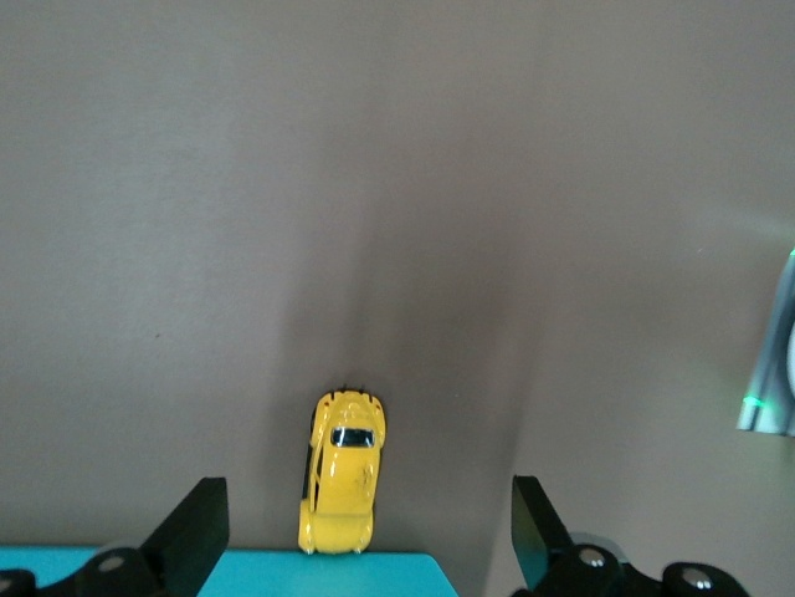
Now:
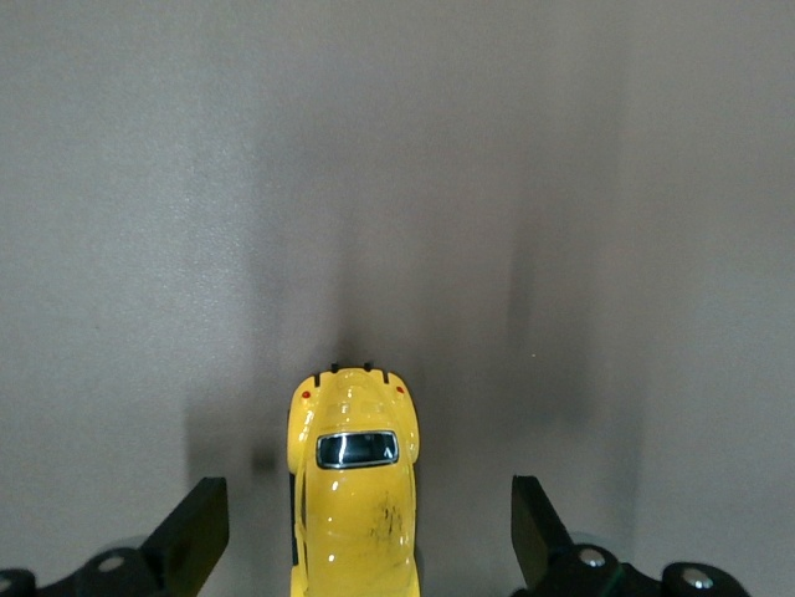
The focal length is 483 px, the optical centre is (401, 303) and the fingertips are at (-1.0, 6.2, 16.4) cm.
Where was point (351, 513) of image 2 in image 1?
[343, 472]
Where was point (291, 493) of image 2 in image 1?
[308, 458]
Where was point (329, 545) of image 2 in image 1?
[329, 489]
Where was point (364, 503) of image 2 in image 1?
[351, 467]
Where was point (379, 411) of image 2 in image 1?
[365, 418]
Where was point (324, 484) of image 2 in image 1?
[330, 454]
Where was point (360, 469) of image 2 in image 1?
[351, 448]
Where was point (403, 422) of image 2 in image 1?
[378, 425]
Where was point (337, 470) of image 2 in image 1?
[338, 447]
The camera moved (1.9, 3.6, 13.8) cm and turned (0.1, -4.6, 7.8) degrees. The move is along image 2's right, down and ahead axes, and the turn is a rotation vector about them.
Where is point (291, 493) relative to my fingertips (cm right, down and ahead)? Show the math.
Match in image 1: (308, 458)
Lens distortion: small
Corrected for the turn = (308, 458) rotated by (-0.1, 4.6, -7.8) degrees = (369, 466)
Shift in x = 369 - 291 = 78 px
Pixels from centre = 369 - 401 = -32 px
Depth = (focal length * move right - pixels from centre * move ahead) / shift = (483 * 1.9 - (-32) * 13.8) / 78 = (917.7 - (-441.6)) / 78 = 1359.3 / 78 = 17.4 cm
Right of the camera = (x - centre x) * depth / focal length = (291 - 401) * 17.4 / 483 = -4.0 cm
Down from the camera = (y - centre y) * depth / focal length = (493 - 303) * 17.4 / 483 = 6.8 cm
Offset = (right, down, depth) - fingertips = (-4.0, 6.8, 17.4) - (-1.0, 6.2, 16.4) = (-3.0, 0.6, 1.0) cm
Is that point where the fingertips would close? maybe
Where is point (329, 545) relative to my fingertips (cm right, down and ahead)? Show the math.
Match in image 1: (329, 489)
Lens distortion: small
Corrected for the turn = (329, 489) rotated by (-0.1, 4.6, -7.8) degrees = (394, 494)
Shift in x = 394 - 329 = 65 px
Pixels from centre = 394 - 401 = -7 px
Depth = (focal length * move right - pixels from centre * move ahead) / shift = (483 * 1.9 - (-7) * 13.8) / 65 = (917.7 - (-96.6)) / 65 = 1014.3 / 65 = 15.6 cm
Right of the camera = (x - centre x) * depth / focal length = (329 - 401) * 15.6 / 483 = -2.3 cm
Down from the camera = (y - centre y) * depth / focal length = (545 - 303) * 15.6 / 483 = 7.8 cm
Offset = (right, down, depth) - fingertips = (-2.3, 7.8, 15.6) - (-1.0, 6.2, 16.4) = (-1.3, 1.6, -0.8) cm
Is that point where the fingertips would close? maybe
